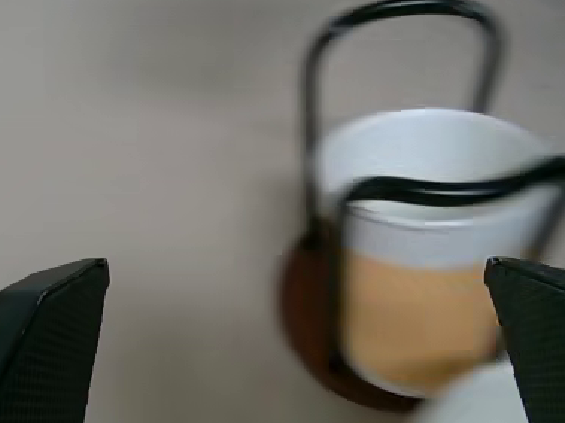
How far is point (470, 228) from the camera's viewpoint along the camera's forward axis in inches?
6.56

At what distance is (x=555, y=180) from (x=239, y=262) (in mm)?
160

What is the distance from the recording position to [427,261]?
0.174 metres

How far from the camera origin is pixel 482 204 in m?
0.167

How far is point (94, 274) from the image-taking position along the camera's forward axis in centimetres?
9.3

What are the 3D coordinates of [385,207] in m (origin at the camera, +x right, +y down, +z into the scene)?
(0.029, -0.001, 0.171)

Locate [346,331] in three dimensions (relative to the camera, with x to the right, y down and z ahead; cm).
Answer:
(2.3, 4.4, 21.5)

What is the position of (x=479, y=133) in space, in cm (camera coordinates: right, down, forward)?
(6.8, -2.7, 21.2)

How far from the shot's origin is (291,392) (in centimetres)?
24.4

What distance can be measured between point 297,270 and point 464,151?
0.322 feet

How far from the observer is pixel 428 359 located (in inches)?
8.10

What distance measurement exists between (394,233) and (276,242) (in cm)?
13.0

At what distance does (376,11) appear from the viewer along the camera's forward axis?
21.4 cm

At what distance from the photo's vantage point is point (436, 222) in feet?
0.547

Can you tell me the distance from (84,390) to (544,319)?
6.9 centimetres

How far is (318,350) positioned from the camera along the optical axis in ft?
0.818
